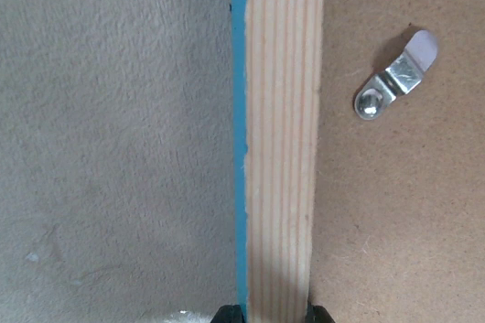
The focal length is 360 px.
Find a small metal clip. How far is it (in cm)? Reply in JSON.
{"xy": [401, 77], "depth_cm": 8.2}
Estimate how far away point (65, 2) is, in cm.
7.2
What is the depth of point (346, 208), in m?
0.091
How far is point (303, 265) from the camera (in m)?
0.079
